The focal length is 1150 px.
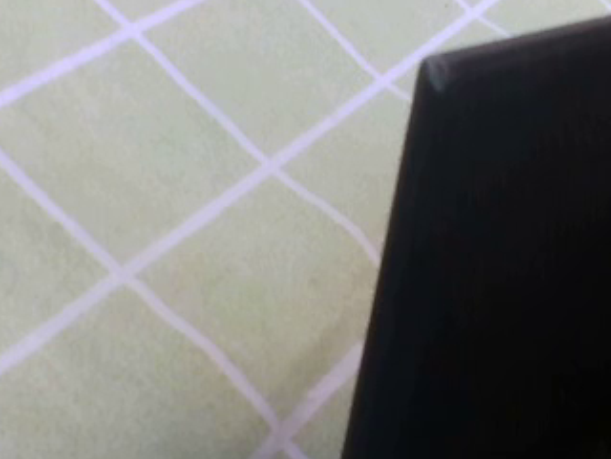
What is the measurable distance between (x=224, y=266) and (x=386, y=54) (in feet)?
0.276

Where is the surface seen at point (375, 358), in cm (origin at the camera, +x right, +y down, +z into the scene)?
(0.7, 1.3, 11.8)

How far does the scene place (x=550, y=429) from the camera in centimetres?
15.8

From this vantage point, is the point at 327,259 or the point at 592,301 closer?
the point at 592,301

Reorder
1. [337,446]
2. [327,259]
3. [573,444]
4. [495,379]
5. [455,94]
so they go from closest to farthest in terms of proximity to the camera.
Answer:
[455,94] < [495,379] < [573,444] < [337,446] < [327,259]

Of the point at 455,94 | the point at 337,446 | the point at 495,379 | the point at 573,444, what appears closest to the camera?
the point at 455,94

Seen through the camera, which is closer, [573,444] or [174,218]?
[573,444]

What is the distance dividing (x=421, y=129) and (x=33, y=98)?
127 millimetres

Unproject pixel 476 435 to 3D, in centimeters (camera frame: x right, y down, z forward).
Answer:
(2.1, 2.6, 14.3)

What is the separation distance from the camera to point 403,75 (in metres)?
0.269

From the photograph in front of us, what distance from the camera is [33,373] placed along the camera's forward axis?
0.177 metres

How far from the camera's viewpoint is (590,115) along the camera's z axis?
0.370ft

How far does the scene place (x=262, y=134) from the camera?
0.235 m

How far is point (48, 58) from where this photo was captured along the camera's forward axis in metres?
0.219

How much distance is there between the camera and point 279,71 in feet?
0.815

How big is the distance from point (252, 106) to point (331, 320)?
5.1cm

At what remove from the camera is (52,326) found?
0.184 m

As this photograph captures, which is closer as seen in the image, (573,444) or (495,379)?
(495,379)

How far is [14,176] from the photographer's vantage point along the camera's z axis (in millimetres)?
199

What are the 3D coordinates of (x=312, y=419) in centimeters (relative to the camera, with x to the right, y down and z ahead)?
(0.1, 3.3, 19.8)

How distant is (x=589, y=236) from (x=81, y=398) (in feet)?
0.283

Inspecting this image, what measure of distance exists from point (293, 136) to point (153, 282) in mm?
54

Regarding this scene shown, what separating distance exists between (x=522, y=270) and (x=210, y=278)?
91 mm
